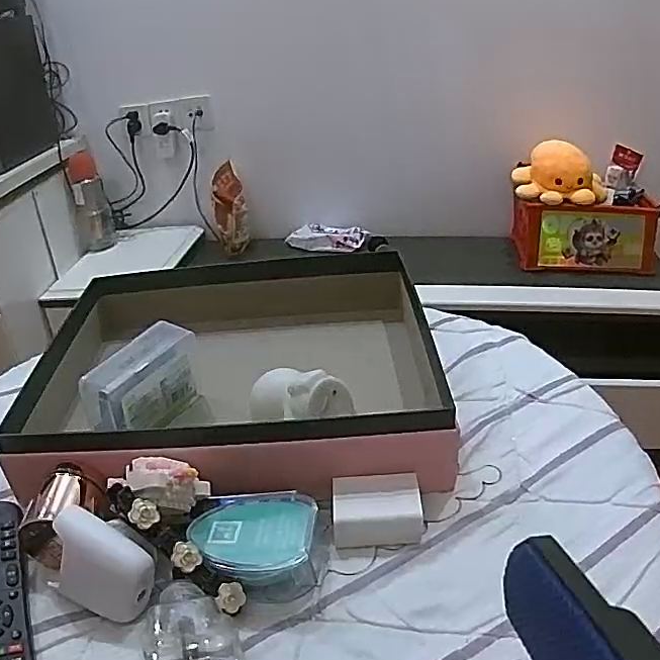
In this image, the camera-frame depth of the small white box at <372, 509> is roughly 12.9 inches.
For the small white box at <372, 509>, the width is 1.9 inches.
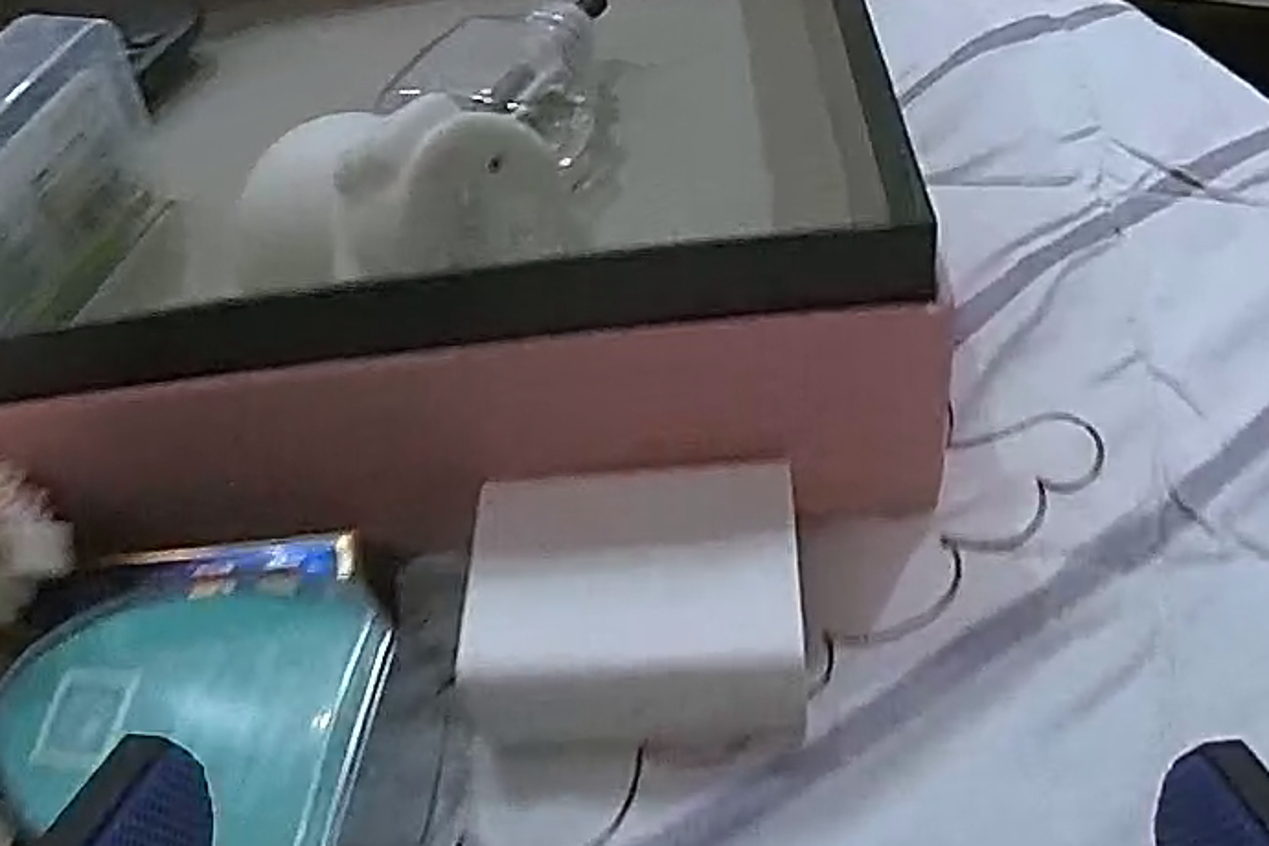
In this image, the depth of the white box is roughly 6.3 inches.
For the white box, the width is 1.9 inches.
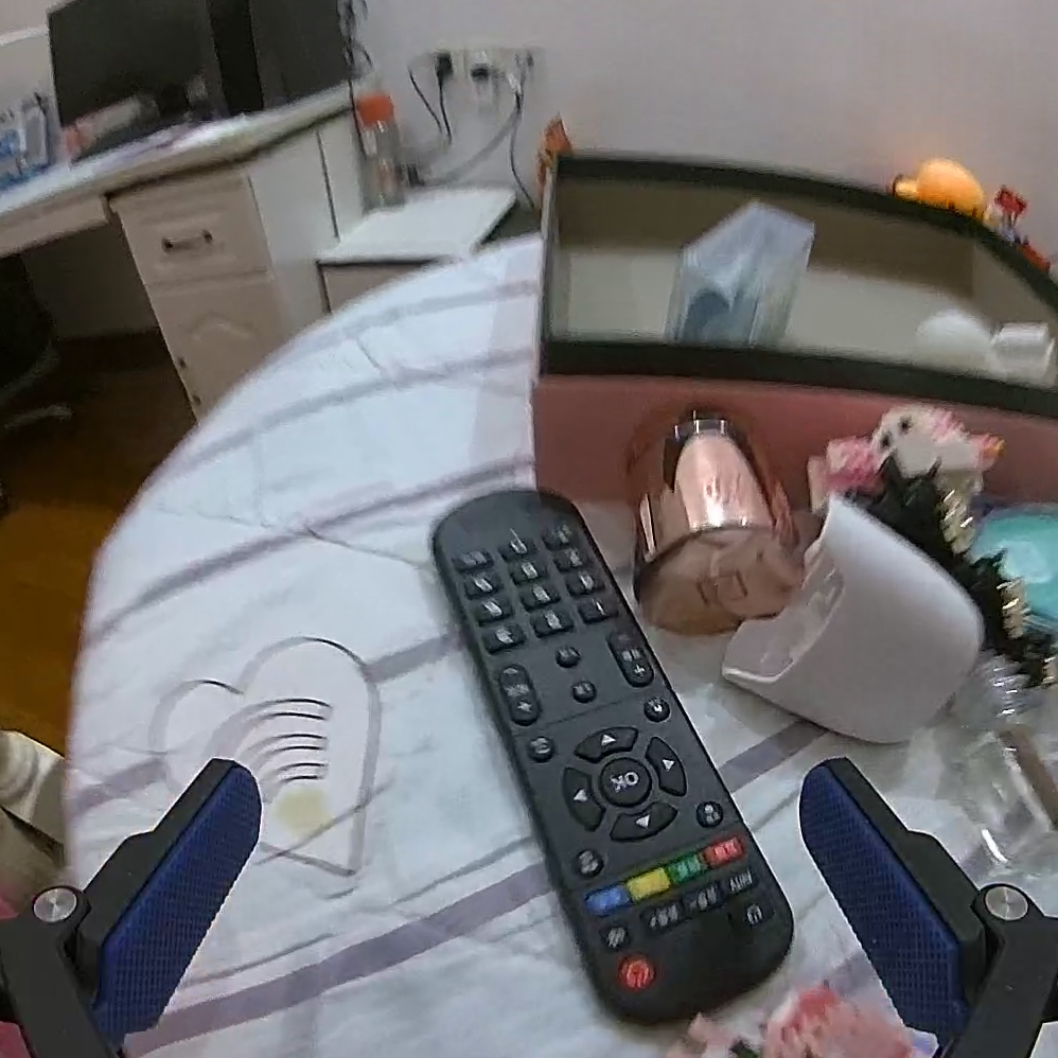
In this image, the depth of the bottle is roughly 42.1 inches.
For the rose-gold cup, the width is 1.6 inches.
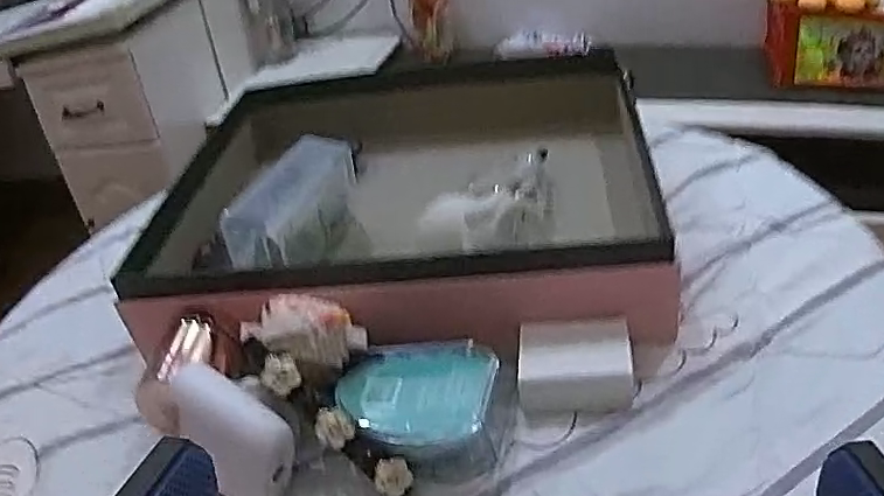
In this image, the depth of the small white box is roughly 11.9 inches.
